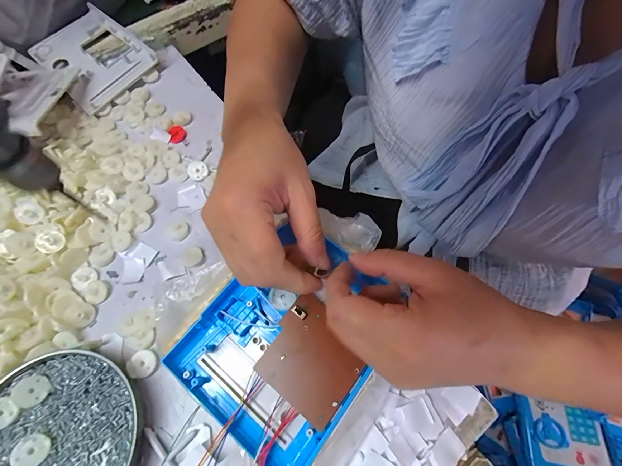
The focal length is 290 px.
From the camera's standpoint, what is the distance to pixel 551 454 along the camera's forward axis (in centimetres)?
52.3

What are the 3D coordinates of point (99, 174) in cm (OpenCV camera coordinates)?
(-24.3, -6.7, 33.0)

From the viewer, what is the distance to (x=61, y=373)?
0.808ft

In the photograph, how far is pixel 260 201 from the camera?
0.164 m

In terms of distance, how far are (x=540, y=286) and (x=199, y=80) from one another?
1.615ft

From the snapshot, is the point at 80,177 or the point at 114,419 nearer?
the point at 114,419

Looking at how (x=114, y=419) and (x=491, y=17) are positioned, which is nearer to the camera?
(x=491, y=17)

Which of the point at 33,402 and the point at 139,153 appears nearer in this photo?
the point at 33,402

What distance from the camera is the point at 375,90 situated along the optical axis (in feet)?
0.786

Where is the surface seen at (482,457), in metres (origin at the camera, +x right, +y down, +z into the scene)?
(0.131, 0.172, 0.219)

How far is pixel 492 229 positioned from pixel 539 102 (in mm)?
85

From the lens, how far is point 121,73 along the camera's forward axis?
0.393m

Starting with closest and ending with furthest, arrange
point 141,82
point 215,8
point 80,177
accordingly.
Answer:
point 80,177 < point 141,82 < point 215,8

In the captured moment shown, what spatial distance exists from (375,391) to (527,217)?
0.165m

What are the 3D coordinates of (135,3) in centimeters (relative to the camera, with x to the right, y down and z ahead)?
(-29.9, -39.1, 48.8)

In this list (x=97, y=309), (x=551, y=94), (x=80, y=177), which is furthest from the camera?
(x=80, y=177)

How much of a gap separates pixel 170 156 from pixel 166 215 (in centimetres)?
7.6

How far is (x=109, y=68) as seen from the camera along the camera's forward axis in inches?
15.61

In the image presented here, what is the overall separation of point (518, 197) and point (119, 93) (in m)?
0.469

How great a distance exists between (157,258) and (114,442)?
0.160m

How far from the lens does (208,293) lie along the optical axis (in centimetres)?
25.0

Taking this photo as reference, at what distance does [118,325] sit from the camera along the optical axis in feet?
0.898

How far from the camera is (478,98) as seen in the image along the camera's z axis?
0.180m
